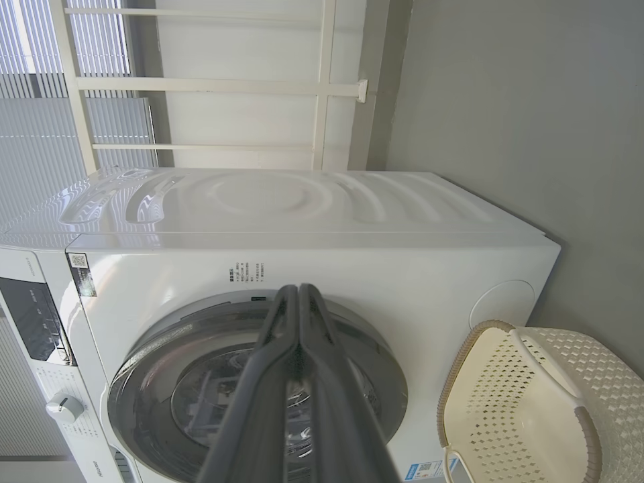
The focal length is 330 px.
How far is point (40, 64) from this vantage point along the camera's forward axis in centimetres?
79.2

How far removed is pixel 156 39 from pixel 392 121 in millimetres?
694

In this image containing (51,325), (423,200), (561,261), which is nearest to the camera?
(51,325)

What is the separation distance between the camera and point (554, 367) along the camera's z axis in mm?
377

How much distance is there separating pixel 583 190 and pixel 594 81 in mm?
135

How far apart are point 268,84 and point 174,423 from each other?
84.9 cm

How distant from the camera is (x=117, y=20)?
2.587 feet

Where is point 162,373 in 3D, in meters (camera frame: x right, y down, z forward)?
(-0.216, 0.181, 0.428)

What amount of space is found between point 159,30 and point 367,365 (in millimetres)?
971

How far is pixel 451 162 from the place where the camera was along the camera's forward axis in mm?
741

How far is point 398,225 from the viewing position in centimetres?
48.3

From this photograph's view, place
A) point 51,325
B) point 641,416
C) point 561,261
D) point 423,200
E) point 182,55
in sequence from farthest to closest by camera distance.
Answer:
point 182,55 → point 423,200 → point 561,261 → point 51,325 → point 641,416

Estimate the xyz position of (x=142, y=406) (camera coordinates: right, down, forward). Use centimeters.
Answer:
(-25.3, 23.4, 43.9)

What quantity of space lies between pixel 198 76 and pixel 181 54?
0.237 feet

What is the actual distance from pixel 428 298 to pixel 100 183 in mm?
585

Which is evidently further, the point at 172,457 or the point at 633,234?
the point at 172,457

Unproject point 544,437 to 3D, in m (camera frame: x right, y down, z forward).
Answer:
(0.353, 0.313, 0.545)

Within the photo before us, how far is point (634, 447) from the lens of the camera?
0.33 metres

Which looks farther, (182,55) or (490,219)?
(182,55)

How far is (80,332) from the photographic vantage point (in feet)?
1.35

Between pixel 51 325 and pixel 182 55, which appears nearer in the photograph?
pixel 51 325

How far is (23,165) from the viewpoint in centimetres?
88.3

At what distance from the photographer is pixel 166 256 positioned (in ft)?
1.26
